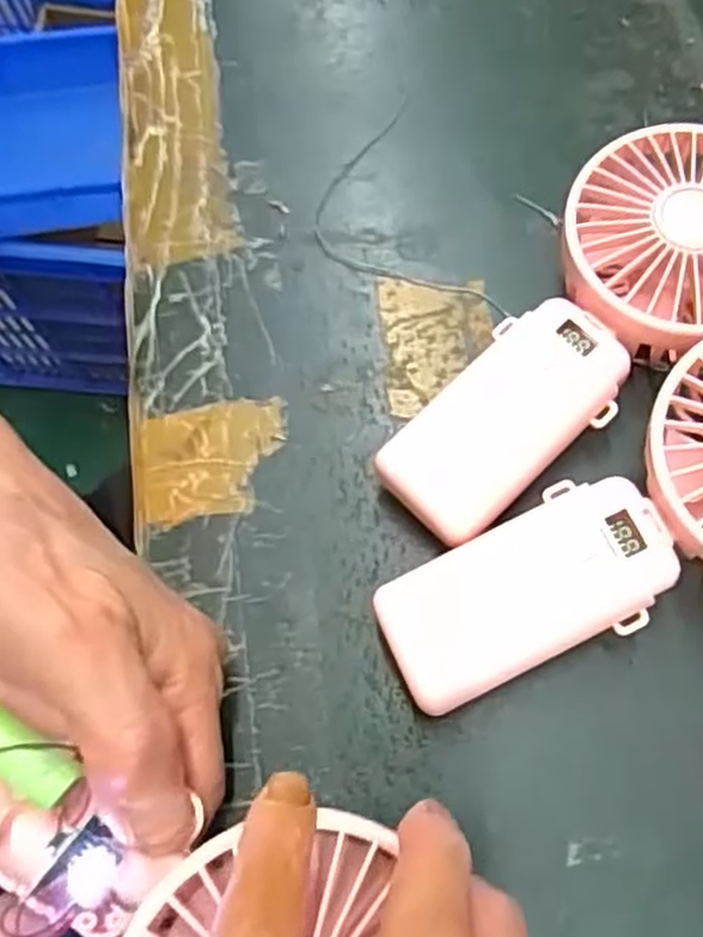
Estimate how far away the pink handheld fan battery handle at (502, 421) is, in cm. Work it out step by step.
Endpoints: (411, 515), (603, 325)
Actual size ≈ 9.7 cm
Apparent size = √((603 - 411)² + (515 - 325)²) = 270 px
Focal length ≈ 800 px
Distance from the camera = focal length × actual size / apparent size = 800 × 9.7 / 270 = 28.7 cm
